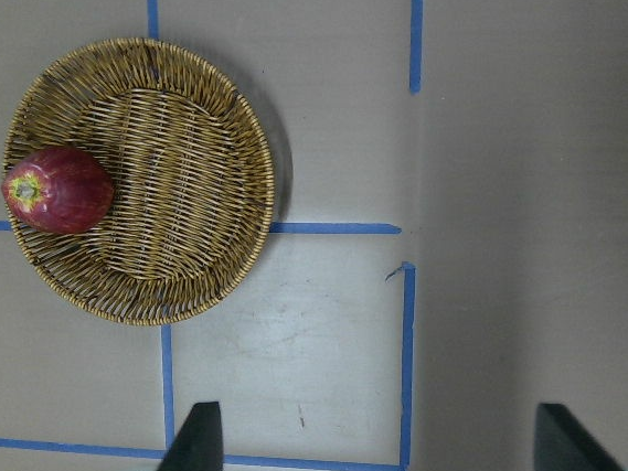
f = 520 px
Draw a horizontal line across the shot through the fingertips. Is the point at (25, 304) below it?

no

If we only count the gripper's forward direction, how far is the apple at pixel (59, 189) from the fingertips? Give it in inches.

10.5 inches

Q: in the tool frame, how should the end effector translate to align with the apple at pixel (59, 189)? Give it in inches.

9.4 inches to the left; 1.3 inches up

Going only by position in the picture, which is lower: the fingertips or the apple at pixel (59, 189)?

the fingertips

